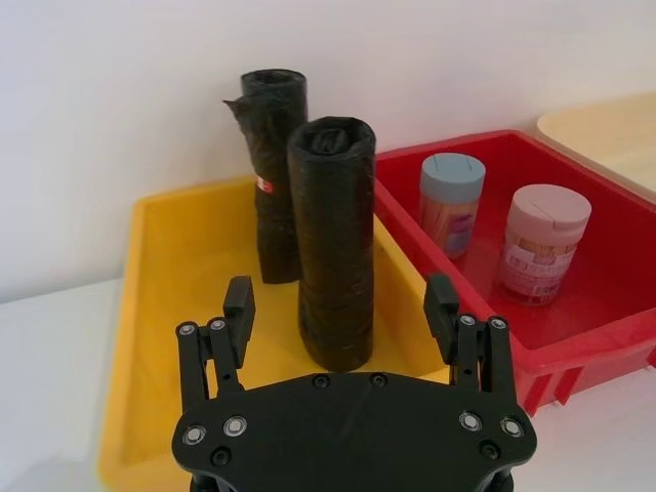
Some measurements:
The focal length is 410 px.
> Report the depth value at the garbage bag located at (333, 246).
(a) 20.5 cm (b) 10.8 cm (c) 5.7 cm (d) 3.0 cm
(a)
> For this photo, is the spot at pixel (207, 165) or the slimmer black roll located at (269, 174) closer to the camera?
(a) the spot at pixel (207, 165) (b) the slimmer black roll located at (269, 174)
(b)
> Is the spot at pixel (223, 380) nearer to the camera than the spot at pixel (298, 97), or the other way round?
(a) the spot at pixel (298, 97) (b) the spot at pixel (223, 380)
(b)
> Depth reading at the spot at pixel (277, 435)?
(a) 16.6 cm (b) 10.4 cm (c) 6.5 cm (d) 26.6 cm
(b)
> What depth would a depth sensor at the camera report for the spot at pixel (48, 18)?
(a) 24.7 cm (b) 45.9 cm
(a)
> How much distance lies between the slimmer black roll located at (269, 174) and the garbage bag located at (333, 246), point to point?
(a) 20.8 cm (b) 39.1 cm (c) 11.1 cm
(c)
